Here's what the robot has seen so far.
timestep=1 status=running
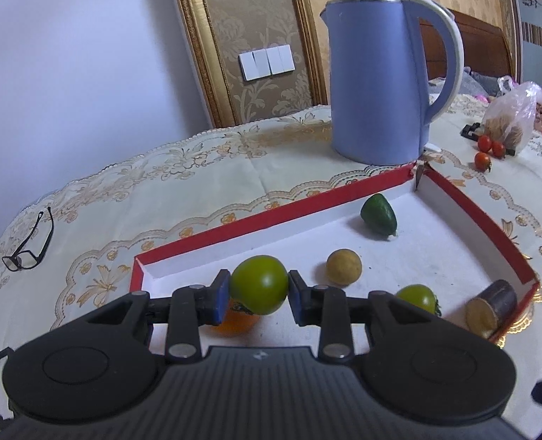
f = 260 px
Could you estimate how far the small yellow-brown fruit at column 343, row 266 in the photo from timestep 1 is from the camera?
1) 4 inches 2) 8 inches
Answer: 2) 8 inches
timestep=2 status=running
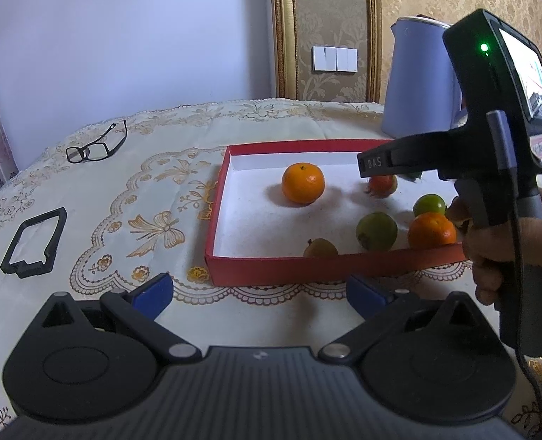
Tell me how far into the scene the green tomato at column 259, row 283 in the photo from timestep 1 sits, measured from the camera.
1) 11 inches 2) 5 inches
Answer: 2) 5 inches
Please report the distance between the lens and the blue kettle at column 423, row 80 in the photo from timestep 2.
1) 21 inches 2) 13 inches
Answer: 2) 13 inches
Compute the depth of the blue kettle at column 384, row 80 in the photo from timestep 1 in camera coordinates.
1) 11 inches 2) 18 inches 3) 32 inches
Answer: 1) 11 inches
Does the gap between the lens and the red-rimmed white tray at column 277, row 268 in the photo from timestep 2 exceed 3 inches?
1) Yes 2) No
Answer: 1) Yes
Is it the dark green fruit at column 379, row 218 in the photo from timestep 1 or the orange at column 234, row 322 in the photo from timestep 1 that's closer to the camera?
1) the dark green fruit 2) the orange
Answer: 2) the orange
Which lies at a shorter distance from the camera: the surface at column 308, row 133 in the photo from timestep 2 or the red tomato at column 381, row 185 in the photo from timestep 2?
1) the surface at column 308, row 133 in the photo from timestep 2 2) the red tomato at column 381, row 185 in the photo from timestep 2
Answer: 2) the red tomato at column 381, row 185 in the photo from timestep 2
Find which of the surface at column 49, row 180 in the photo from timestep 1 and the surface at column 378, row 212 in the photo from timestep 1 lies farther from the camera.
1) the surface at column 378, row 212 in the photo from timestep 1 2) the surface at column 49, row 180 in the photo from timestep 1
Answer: 2) the surface at column 49, row 180 in the photo from timestep 1
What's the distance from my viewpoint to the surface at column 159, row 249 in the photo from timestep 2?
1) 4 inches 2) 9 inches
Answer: 2) 9 inches
